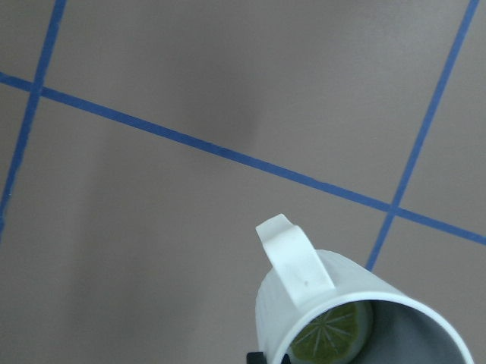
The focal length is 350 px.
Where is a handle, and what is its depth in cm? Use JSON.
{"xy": [296, 262], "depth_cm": 15.3}
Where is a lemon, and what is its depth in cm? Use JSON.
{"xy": [335, 337], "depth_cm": 21.7}
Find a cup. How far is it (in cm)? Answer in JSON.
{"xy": [309, 280], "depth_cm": 14.5}
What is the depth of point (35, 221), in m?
0.37
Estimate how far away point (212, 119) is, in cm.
36.8
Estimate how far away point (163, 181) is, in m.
0.37
